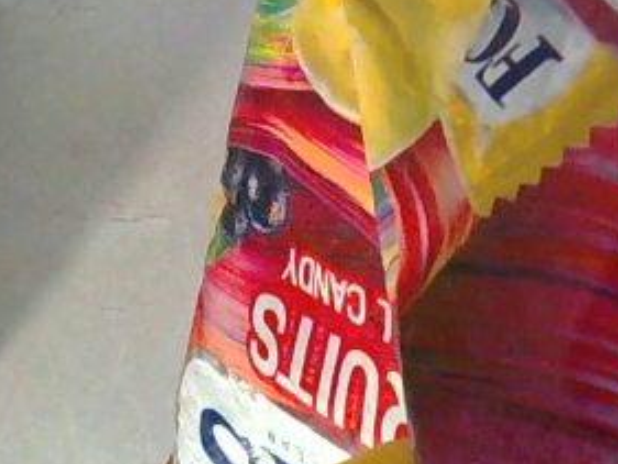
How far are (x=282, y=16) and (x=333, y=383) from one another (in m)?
0.049

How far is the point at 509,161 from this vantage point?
68mm

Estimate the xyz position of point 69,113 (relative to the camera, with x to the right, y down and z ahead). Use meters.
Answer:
(-0.073, -0.037, 0.275)

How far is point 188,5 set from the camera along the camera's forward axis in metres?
0.263

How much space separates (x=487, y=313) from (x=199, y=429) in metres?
0.090

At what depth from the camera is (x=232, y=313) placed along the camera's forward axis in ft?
0.430

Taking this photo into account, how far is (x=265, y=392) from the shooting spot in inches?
5.04

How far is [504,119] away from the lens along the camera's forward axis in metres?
0.070

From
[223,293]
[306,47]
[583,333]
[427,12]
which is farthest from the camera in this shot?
[223,293]

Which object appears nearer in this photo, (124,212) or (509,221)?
(509,221)

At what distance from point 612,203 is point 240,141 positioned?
0.071 metres

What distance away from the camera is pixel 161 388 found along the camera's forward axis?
0.272 metres

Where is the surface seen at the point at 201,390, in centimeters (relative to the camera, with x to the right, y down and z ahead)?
(-1.6, 2.5, 14.1)

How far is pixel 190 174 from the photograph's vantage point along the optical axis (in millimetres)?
266

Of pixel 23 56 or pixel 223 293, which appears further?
pixel 23 56

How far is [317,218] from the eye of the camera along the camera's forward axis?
11.4 cm

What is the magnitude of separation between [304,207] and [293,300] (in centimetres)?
1.3

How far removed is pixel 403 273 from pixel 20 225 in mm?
230

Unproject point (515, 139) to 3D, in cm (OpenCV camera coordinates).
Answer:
(1.7, -0.7, 6.9)

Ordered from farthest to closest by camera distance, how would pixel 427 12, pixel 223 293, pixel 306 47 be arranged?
pixel 223 293 > pixel 306 47 > pixel 427 12

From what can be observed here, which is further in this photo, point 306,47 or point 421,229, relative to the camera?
point 306,47

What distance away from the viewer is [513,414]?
60 millimetres

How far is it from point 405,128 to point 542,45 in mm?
14
